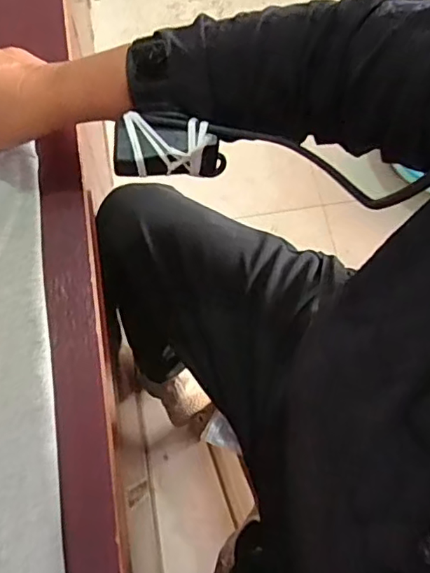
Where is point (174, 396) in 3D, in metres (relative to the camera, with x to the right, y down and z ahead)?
(-0.066, 0.168, 0.904)

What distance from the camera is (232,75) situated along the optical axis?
0.35 metres

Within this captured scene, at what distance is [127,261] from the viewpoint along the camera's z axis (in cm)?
61.8

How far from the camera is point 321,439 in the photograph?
28.2 centimetres

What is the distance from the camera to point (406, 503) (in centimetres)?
22.7

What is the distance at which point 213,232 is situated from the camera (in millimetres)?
596

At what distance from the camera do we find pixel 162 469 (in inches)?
40.86

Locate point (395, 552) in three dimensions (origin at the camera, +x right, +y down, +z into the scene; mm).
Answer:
(68, 100, 227)

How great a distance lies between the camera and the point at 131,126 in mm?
351

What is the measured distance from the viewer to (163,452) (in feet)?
3.45

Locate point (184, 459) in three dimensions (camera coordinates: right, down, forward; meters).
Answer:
(-0.059, 0.307, 1.049)

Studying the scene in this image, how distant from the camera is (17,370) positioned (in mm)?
385

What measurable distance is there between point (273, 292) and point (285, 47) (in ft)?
0.90
